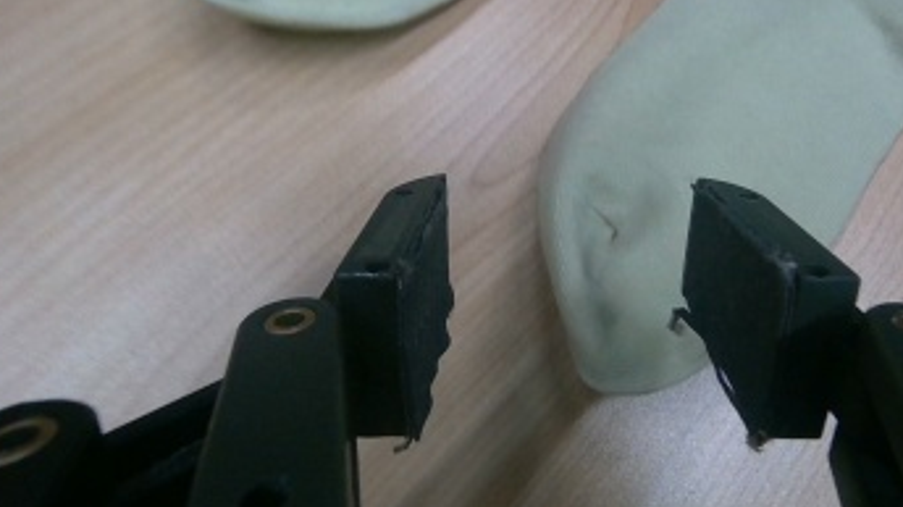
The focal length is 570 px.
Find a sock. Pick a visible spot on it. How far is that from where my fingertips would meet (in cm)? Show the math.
Where the fingertips would meet: at (569, 238), depth ≈ 11.2 cm
Sock: at (762, 90), depth ≈ 15.3 cm
Forward = object depth - fingertip depth = 15.3 - 11.2 = 4.1 cm
Right of the fingertips ≈ 5.6 cm
Down from the fingertips ≈ -3.7 cm
Straight-line distance = sqrt(forward^2 + right^2 + down^2) = sqrt(4.1^2 + 5.6^2 + (-3.7)^2) = 7.9 cm
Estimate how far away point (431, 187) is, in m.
0.10
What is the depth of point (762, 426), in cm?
7.5
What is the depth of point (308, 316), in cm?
7.0
